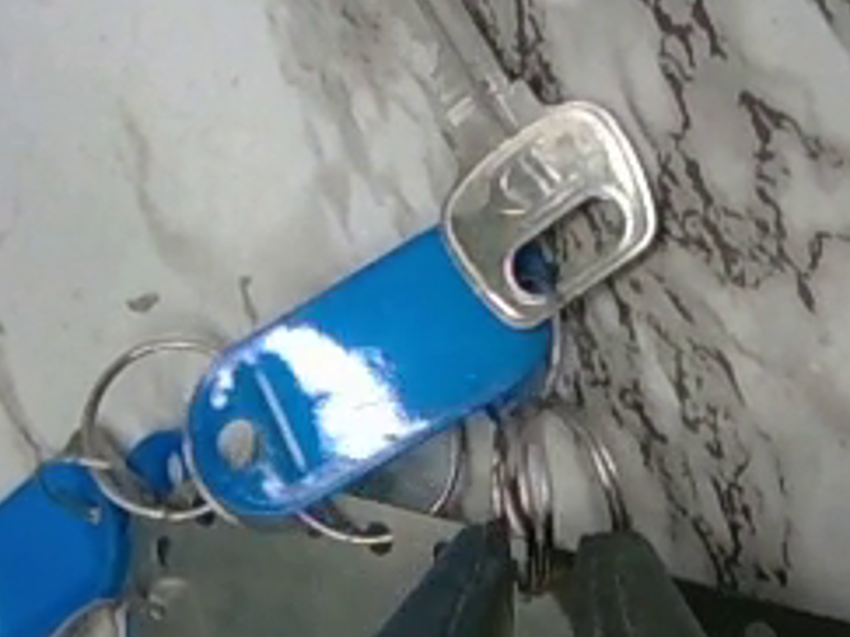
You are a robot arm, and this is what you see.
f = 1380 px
Q1. If a visual-servo error is the silver key at x=536, y=162's pixel position minus the blue key at x=397, y=355's, does the x part of that error point left or right?
(A) right (B) left
A1. (A) right

Q2. Which way do you tap the blue key at x=397, y=355, right or left in this view, to close the gap between it and the silver key at x=536, y=162?
(A) left (B) right
A2. (B) right

Q3. Measuring in pixels up from the bottom edge of the photo, is the silver key at x=536, y=162 at a greater height than the blue key at x=397, y=355?
(A) no (B) yes
A3. (B) yes

Q4. In a NumPy image array indexed as img[row, col] with row 0 at the top, is the row index of the silver key at x=536, y=162 smaller than that of the blue key at x=397, y=355?
(A) yes (B) no
A4. (A) yes

